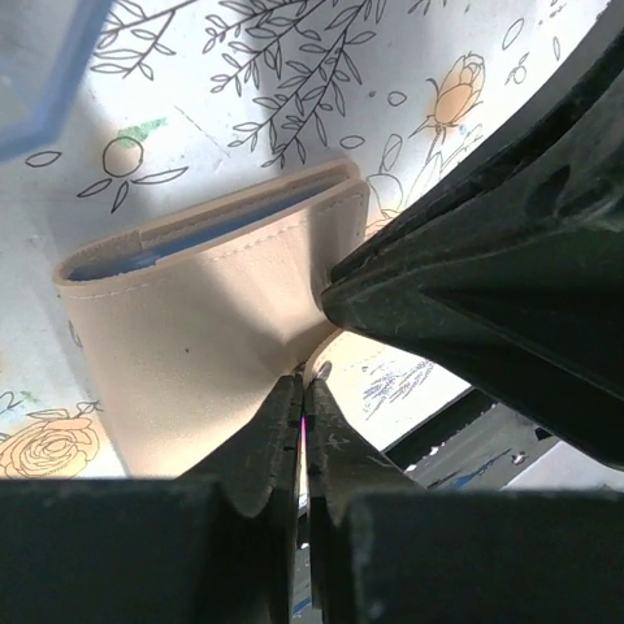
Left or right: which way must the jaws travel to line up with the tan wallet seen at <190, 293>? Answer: left
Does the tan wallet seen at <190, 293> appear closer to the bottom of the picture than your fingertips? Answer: no
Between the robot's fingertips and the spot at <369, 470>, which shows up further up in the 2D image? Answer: the robot's fingertips
